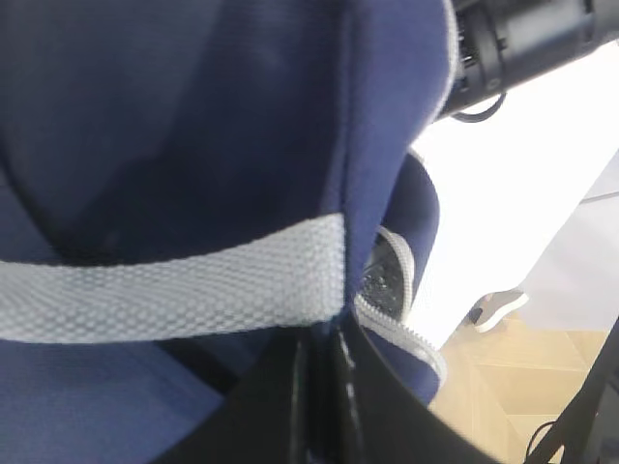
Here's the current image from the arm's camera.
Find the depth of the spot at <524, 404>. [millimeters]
1558 mm.
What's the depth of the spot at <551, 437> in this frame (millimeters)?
521 mm.
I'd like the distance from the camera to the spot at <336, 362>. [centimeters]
9.1 cm.
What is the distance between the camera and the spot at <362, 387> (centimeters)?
8.1 cm.
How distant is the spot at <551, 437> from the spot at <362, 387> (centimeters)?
55.1 cm.
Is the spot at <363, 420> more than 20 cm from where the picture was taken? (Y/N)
N.
